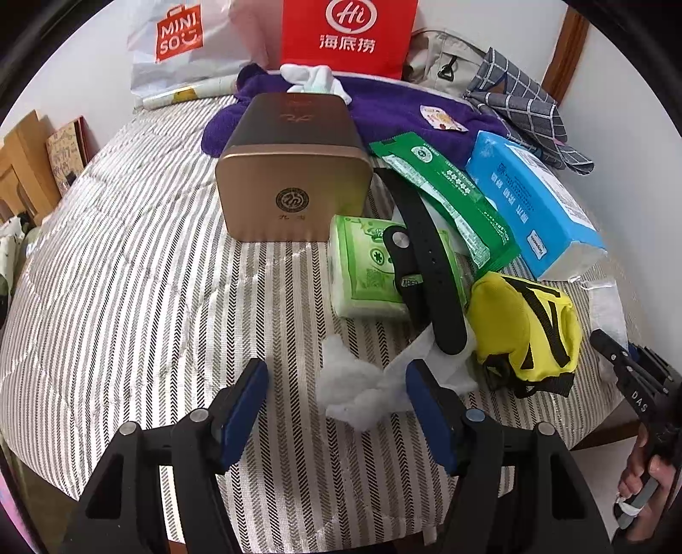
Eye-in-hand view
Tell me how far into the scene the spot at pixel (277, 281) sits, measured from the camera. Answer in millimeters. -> 147 mm.
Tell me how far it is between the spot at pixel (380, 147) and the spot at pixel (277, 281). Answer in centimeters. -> 11.3 cm.
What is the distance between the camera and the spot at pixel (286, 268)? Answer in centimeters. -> 15.1 cm.
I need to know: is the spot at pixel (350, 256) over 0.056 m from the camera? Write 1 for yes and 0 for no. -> 1
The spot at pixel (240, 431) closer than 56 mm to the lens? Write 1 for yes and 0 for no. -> 0
